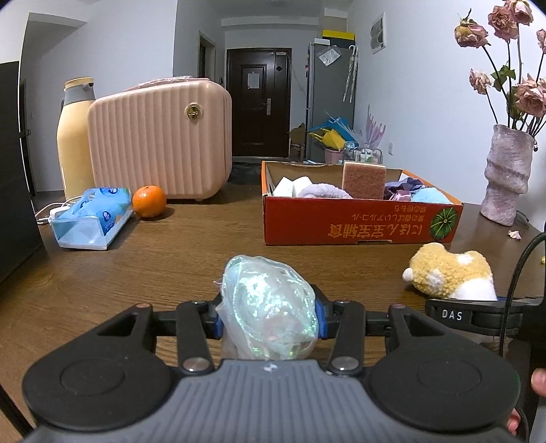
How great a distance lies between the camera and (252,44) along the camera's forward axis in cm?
376.4

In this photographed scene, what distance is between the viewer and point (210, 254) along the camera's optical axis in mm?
325

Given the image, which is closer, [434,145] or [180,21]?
[434,145]

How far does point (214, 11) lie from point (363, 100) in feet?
9.52

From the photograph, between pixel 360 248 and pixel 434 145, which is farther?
pixel 434 145

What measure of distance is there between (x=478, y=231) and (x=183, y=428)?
23.11 inches

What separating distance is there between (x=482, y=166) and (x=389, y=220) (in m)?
0.82

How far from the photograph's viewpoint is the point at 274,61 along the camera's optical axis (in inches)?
154.84

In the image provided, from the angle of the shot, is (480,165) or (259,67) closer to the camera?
(480,165)

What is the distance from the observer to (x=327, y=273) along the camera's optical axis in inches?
11.56

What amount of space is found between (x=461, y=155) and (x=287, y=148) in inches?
158.51

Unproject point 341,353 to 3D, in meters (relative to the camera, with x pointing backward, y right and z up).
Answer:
(-0.065, 0.020, -0.036)

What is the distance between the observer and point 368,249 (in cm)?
34.2

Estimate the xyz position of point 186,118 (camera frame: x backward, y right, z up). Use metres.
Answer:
(-0.409, -0.152, 0.194)

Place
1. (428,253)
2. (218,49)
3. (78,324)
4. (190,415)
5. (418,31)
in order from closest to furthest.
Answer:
(190,415) → (78,324) → (428,253) → (418,31) → (218,49)

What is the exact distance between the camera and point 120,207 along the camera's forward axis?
36.3cm

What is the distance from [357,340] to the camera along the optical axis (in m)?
0.07

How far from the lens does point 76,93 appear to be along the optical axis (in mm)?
407

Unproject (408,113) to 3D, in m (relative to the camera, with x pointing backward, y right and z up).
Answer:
(-1.372, 0.898, 0.748)

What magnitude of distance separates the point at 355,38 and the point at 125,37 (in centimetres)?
269.8

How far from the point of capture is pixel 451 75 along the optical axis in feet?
2.73

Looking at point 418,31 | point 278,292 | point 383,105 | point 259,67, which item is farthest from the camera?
point 259,67

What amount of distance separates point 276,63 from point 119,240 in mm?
4700
